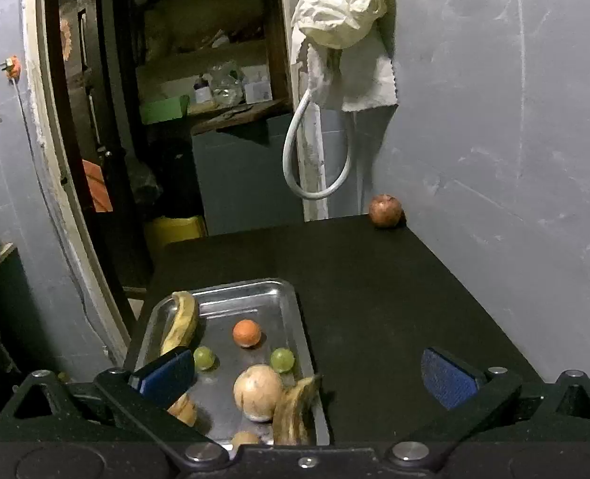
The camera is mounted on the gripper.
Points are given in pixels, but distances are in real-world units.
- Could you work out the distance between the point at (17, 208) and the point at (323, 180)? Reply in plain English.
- Measured in 3D, the distance from the point at (17, 208) to the point at (323, 180) is 94.5 cm.
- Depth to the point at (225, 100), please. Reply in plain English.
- In this image, the depth of the point at (225, 100) is roughly 205.5 cm.
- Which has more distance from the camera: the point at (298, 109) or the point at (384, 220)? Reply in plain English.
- Looking at the point at (384, 220) and the point at (298, 109), the one further back is the point at (298, 109).
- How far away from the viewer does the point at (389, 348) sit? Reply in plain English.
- By my estimate, the point at (389, 348) is 39.2 cm from the camera.
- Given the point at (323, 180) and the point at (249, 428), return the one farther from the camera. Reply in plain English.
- Out of the point at (323, 180) and the point at (249, 428), the one further from the camera is the point at (323, 180).
